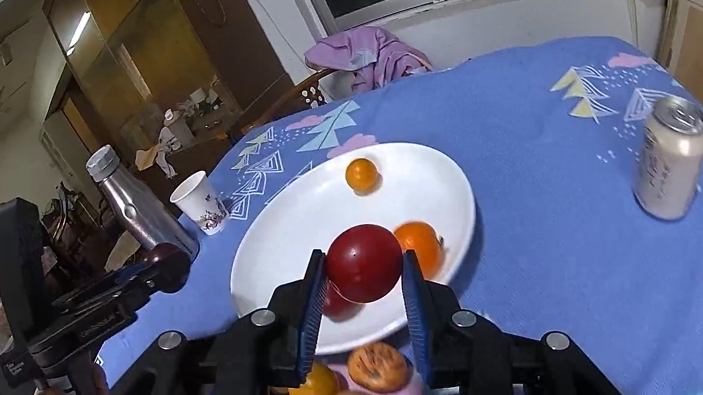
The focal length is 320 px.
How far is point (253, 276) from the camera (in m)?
0.32
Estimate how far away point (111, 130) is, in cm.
156.3
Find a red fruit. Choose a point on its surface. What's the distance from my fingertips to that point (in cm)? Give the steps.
Where the fingertips would meet: pixel (367, 266), depth ≈ 12.9 cm
Red fruit: pixel (363, 263), depth ≈ 11.3 cm
Forward = object depth − fingertip depth = 11.3 − 12.9 = -1.6 cm
Right of the fingertips ≈ -0.2 cm
Down from the fingertips ≈ -0.6 cm
Straight-line distance = √(forward² + right² + down²) = √((-1.6)² + (-0.2)² + (-0.6)²) = 1.7 cm
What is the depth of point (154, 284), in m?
0.17
